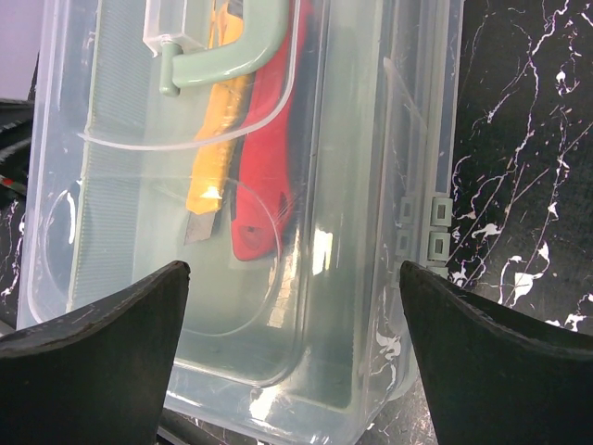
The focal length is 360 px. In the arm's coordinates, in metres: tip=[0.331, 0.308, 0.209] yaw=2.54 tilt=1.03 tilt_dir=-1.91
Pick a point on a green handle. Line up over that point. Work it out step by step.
Green handle: at (232, 60)
Where the gripper would land: (385, 269)
Error right in the picture ≈ -0.019 m
Error up in the picture ≈ 0.085 m
Picture right, in the arm's axes = (cos(yaw), sin(yaw)) = (cos(2.54), sin(2.54)) = (-0.824, 0.566)
Picture up, in the arm's axes = (-sin(yaw), cos(yaw)) = (-0.566, -0.824)
Move = error right · picture right + error up · picture up = -0.019 · (-0.824, 0.566) + 0.085 · (-0.566, -0.824) = (-0.032, -0.081) m
New position = tip + move = (0.331, 0.308) + (-0.032, -0.081) = (0.299, 0.227) m
Length of the move = √((-0.032)² + (-0.081)²) = 0.087 m
Lined up before the move (within 0.02 m)? 0.087 ≥ 0.02, so no
